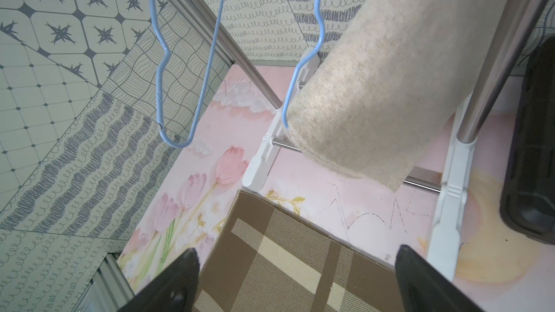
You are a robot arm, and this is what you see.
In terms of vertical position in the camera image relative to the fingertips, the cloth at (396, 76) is further up.
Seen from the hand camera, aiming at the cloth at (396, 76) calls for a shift up.
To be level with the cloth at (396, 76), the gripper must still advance 11.2 cm.
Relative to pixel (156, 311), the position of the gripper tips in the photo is higher.
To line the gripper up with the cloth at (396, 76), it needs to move 8.1 cm right.
